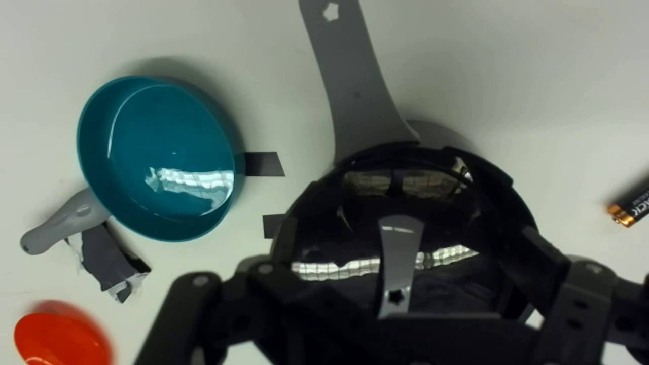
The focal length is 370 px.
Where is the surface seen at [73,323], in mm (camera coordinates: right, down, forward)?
(-231, 128, 341)

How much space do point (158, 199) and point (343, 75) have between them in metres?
0.167

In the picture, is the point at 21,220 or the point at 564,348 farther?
the point at 21,220

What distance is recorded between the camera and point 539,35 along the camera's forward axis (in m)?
0.199

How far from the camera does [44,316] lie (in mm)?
339

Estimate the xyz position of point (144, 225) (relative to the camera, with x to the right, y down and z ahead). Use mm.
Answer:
(-133, 30, 273)

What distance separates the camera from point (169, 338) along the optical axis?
3.40 inches

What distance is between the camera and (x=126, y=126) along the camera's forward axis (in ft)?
0.866

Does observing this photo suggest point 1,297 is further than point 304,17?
Yes

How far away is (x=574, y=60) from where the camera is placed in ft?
0.656

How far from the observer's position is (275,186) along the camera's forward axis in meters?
0.261

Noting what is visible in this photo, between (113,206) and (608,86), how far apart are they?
321mm

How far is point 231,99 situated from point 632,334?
22.6cm

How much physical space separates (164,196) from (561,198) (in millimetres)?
271

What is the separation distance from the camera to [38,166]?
29.3 centimetres

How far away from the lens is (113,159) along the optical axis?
0.274 m

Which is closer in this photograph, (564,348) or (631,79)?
(564,348)
